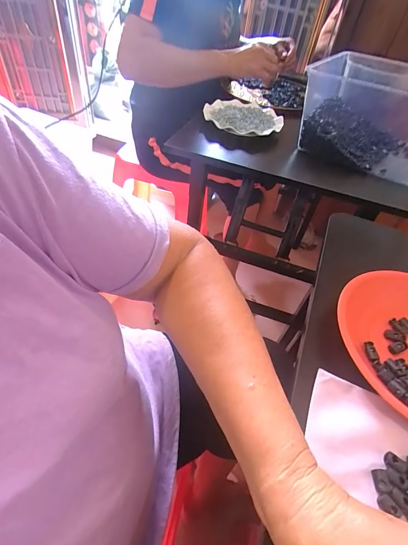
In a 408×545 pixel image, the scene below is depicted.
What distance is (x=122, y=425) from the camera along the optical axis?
0.811ft

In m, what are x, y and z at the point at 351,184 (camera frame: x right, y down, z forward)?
(0.313, -0.186, 0.627)

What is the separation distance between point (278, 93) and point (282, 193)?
662 millimetres

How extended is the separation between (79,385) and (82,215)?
117mm

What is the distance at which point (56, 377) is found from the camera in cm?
19.0

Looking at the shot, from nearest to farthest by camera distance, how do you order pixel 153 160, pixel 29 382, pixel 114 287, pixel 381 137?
pixel 29 382
pixel 114 287
pixel 381 137
pixel 153 160

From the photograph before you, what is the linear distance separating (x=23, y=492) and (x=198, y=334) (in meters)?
0.146

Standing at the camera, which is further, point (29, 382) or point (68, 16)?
point (68, 16)

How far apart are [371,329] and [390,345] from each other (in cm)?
2.4

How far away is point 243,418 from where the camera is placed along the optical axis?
198 mm

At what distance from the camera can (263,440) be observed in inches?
7.23

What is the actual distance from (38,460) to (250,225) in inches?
25.36

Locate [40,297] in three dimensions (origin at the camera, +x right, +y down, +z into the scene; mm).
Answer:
(-102, 16, 185)

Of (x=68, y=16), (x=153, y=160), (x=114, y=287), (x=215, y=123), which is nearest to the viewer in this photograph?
(x=114, y=287)

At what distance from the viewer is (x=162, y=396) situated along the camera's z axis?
428mm

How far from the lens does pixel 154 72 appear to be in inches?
27.89

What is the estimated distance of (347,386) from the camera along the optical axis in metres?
0.283

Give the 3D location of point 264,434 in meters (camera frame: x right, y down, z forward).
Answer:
(0.038, 0.101, 0.185)

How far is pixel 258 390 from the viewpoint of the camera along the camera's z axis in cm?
20.6

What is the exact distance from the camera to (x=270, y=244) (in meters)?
1.360

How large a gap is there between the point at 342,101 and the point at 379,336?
0.661 metres

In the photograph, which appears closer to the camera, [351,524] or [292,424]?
[351,524]

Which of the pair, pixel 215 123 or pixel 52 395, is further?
pixel 215 123
